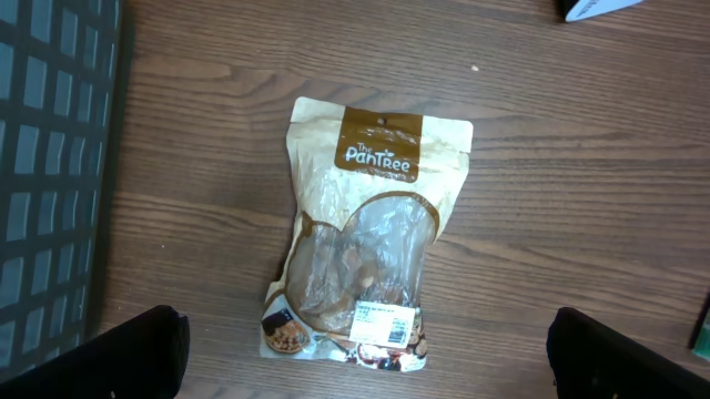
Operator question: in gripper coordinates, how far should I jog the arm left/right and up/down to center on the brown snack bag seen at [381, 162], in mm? right 18 and down 30
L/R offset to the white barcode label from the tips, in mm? right 20
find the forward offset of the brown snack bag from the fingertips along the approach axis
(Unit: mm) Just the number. 211
